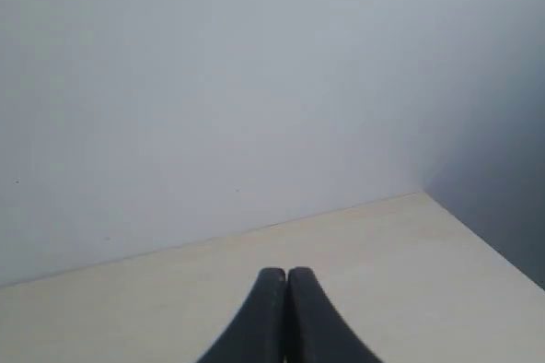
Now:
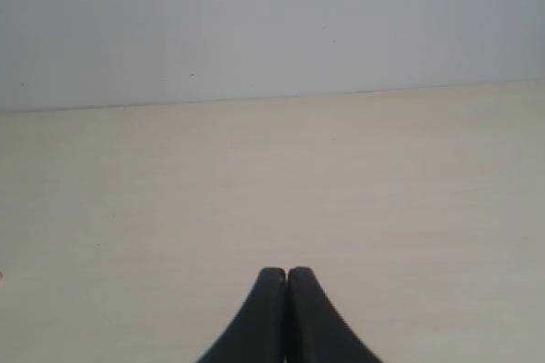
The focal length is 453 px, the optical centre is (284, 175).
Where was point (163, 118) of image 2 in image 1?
[99, 291]
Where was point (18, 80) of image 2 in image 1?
out of view
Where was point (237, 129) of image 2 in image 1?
[172, 293]
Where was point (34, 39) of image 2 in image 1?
out of view
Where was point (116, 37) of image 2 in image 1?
[45, 226]
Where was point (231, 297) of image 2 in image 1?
out of view
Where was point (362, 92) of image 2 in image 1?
[279, 230]
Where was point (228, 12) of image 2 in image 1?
[150, 189]
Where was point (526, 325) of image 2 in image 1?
out of view
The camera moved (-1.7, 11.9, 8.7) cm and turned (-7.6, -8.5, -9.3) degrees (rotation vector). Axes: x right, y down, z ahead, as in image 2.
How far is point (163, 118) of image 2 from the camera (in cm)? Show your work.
Match in image 1: (99, 291)
Lens distortion: small
Without the rotation = (99, 291) rotated by (7.6, 8.5, 9.3) degrees = (166, 201)
Shift in y = 201 - 118 = 83 px
Pixels from centre = 201 - 175 = 26 px
Depth = (focal length × move down - pixels from centre × move ahead) / shift = (453 × 11.9 - 26 × 8.7) / 83 = (5390.7 - 226.2) / 83 = 5164.5 / 83 = 62.2 cm
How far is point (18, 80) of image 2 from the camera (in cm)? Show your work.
Match in image 1: out of view, so can't triangulate
Estimated depth ≈ 64.3 cm
